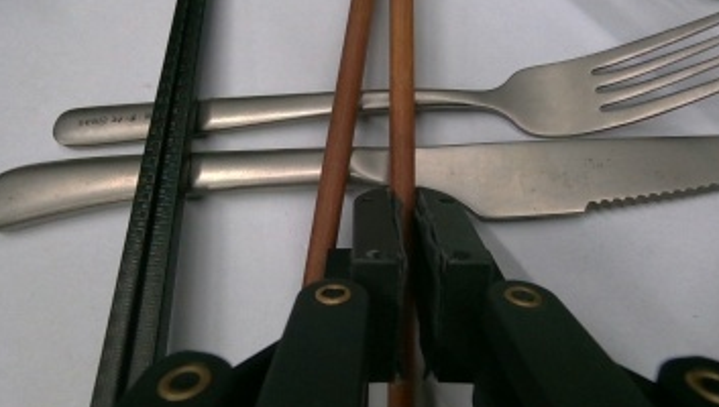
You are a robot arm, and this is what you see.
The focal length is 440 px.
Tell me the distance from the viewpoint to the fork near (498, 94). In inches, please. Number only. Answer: 4.8
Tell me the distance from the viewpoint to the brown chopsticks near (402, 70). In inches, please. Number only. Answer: 4.3
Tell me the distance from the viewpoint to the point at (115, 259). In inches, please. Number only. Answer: 4.6
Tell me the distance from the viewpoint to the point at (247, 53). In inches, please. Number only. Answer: 5.3
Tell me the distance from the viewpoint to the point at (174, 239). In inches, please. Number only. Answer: 4.2
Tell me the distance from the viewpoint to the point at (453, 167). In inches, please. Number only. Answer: 4.4
